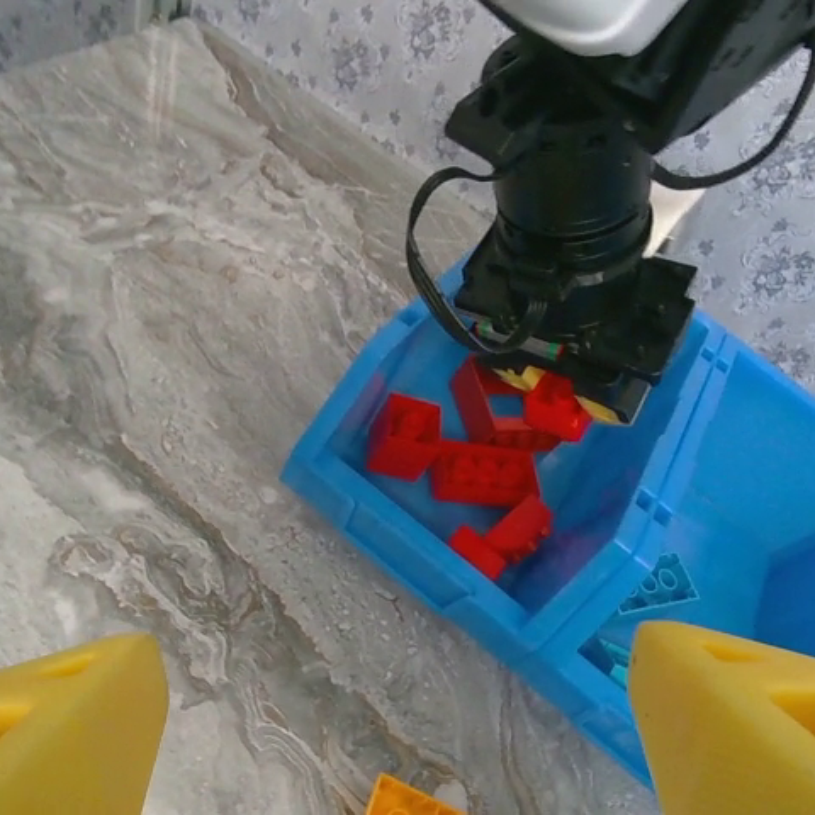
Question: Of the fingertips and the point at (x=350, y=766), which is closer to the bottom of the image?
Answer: The point at (x=350, y=766) is nearer the bottom of the image than the fingertips.

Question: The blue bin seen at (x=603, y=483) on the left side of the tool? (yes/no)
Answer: no

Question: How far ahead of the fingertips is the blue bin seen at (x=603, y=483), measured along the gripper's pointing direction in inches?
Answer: 9.9 in along the approach axis.

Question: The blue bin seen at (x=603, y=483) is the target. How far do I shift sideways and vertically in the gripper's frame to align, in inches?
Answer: You'd move 4.8 in right and 5.0 in down.

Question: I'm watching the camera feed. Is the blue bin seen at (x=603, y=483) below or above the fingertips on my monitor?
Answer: In the picture, the blue bin seen at (x=603, y=483) is above the fingertips.

